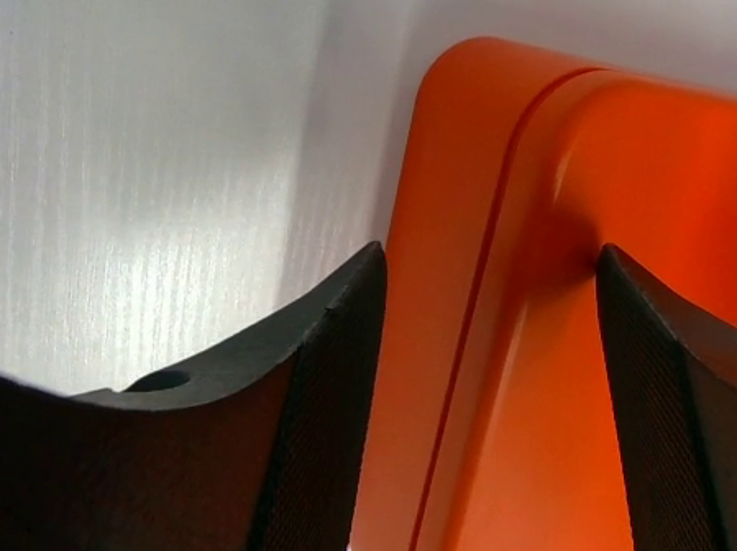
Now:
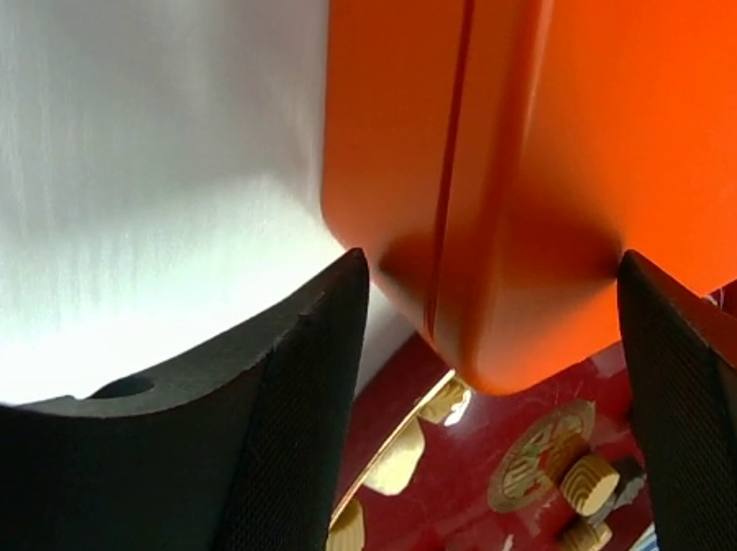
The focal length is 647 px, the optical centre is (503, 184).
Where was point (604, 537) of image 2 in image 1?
out of view
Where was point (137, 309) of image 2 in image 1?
out of view
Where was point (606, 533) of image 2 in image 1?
out of view
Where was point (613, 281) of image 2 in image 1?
on the gripper
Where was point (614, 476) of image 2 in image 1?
out of view
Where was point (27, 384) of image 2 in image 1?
out of view
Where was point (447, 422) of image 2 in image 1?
out of view
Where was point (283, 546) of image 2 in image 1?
on the gripper
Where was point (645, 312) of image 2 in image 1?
on the gripper
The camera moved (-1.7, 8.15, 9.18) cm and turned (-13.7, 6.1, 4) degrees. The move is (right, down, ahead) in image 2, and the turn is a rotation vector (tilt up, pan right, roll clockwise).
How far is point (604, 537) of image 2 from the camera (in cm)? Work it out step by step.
In image 1: out of view, so can't triangulate
Depth ≈ 37.8 cm
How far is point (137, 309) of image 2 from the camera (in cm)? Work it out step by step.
In image 1: out of view, so can't triangulate
Depth ≈ 15.0 cm
